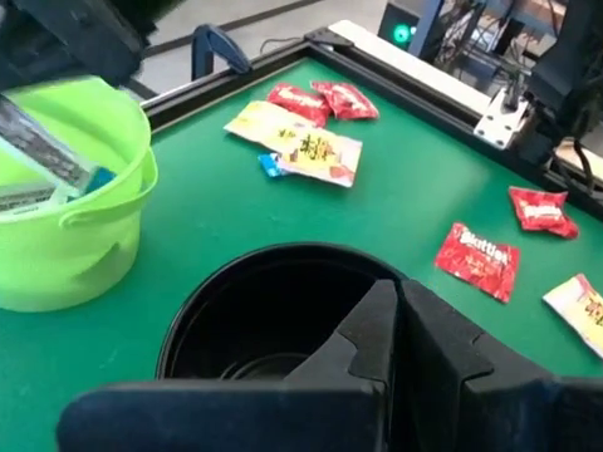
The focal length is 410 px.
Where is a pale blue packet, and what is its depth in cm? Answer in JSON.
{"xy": [10, 129], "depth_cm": 23.0}
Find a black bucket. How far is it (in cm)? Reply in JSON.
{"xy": [266, 308], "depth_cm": 25.1}
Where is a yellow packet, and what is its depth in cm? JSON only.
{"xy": [599, 324], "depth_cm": 41.1}
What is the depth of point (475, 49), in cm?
241.8
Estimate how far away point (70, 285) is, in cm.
26.8
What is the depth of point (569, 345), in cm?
39.1
